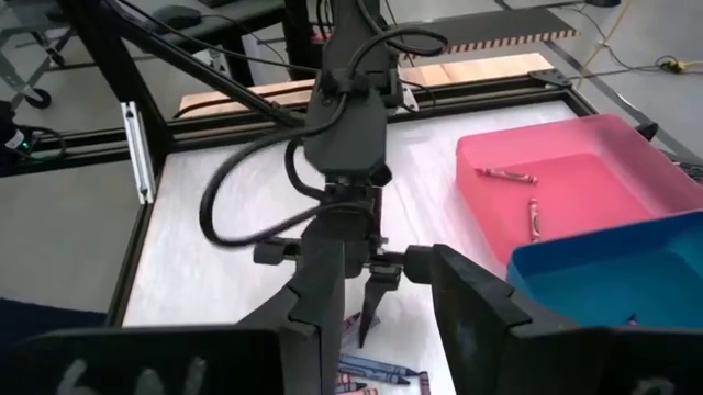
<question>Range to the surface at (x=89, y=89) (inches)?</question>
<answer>Depth: 88.8 inches.</answer>
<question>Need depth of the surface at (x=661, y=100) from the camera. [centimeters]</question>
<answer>The depth is 203.7 centimeters.</answer>
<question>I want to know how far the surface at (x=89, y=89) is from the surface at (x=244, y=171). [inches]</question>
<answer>Somewhere around 93.4 inches.</answer>
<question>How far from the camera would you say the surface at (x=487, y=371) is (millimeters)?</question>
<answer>The depth is 70 millimeters.</answer>
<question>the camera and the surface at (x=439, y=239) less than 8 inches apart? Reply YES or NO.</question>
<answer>NO</answer>
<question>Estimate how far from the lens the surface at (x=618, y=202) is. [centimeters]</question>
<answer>Around 49.4 centimeters.</answer>
